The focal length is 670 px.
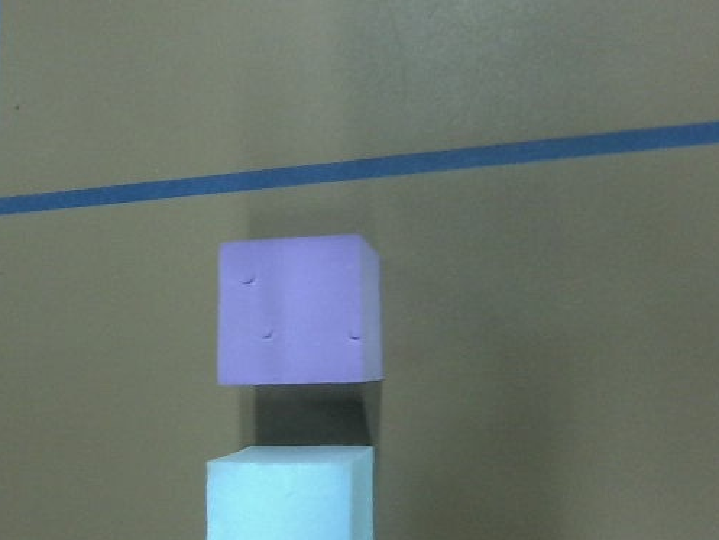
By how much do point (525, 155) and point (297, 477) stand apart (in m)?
0.182

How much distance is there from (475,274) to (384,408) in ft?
0.253

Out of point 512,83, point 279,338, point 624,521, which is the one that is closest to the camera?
point 279,338

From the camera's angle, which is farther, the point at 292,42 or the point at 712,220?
the point at 292,42

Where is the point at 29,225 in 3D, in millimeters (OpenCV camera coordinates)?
(-185, -25, 365)

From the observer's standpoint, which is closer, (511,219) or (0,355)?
(511,219)

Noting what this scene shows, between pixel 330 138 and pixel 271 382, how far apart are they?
0.446 ft

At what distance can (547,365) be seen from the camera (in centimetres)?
30.9

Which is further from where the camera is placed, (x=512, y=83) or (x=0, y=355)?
(x=0, y=355)

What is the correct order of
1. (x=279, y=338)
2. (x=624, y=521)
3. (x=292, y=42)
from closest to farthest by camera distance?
(x=279, y=338) → (x=624, y=521) → (x=292, y=42)

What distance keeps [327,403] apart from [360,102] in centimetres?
15.2

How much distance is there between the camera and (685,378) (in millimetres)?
299

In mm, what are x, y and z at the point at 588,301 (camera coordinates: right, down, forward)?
(104, 15, 310)

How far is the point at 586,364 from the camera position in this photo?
0.306 m

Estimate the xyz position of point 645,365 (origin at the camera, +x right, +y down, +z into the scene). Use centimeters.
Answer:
(12.6, 4.2, 30.2)

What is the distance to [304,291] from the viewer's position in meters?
0.271

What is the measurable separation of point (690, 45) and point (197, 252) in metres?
0.256

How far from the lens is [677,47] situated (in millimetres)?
318

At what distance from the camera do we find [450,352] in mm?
317

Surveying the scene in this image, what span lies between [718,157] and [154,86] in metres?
0.282

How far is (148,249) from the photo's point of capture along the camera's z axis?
350 millimetres

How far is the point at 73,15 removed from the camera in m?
0.377

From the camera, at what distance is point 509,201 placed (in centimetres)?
32.2
